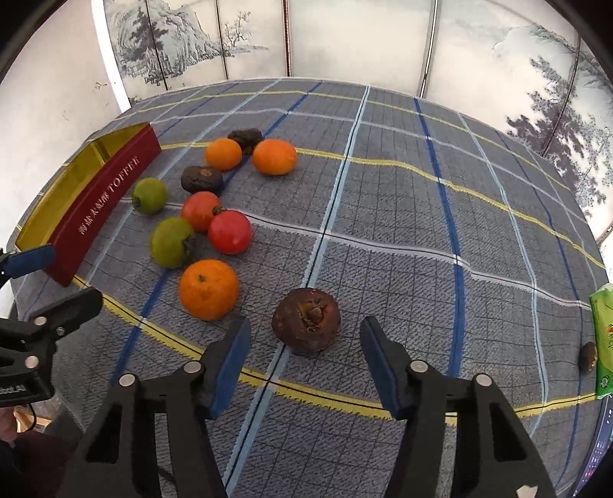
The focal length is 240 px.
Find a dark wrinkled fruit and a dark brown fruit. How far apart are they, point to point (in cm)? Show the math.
Dark wrinkled fruit: pixel (307, 317), depth: about 11.9 cm
Dark brown fruit: pixel (196, 179), depth: about 17.8 cm
Gap in the image plane: about 13.6 cm
Depth gap = 17.8 - 11.9 = 5.9 cm
Total distance = sqrt(gap in the image plane^2 + depth gap^2) = sqrt(13.6^2 + 5.9^2) = 14.8 cm
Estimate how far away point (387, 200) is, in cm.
19.2
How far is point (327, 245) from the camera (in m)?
0.168
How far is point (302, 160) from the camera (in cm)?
22.7
